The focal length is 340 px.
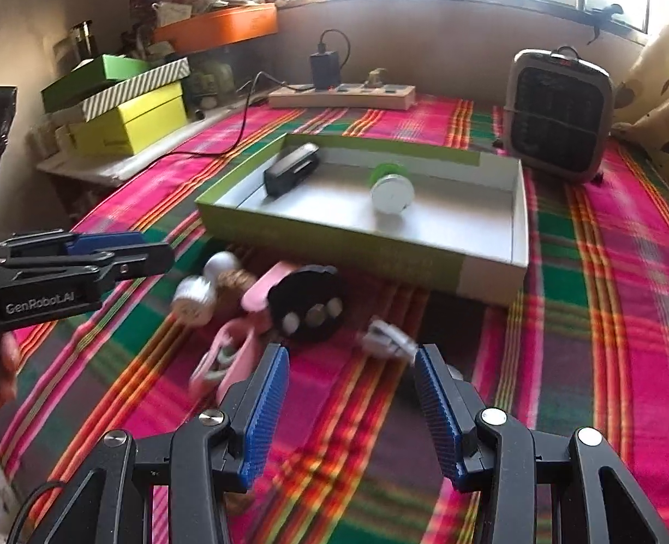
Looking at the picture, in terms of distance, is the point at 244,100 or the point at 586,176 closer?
the point at 586,176

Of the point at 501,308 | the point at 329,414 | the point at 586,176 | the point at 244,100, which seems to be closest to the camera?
the point at 329,414

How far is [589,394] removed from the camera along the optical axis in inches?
5.42

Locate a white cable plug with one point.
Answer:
(389,336)

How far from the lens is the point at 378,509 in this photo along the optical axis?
119mm

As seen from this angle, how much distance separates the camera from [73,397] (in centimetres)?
16.6

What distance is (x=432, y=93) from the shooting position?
583 millimetres

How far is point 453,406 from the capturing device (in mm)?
80

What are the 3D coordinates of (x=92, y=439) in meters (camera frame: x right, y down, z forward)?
(-0.147, 0.101, 0.145)

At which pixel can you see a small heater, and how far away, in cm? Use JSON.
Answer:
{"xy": [559, 120], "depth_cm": 25.5}

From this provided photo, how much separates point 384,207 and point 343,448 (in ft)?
0.61

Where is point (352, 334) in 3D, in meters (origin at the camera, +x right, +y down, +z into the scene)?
(0.010, 0.036, 0.190)

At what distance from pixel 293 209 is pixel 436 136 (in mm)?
227

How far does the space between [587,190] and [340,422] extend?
1.107 feet

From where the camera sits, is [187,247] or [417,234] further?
[187,247]

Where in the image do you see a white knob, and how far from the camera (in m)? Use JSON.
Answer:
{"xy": [196, 301], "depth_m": 0.189}

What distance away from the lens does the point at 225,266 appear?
0.690 ft

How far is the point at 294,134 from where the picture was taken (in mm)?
335

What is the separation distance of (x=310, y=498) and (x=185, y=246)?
0.729 feet

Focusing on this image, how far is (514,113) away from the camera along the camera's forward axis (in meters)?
0.29
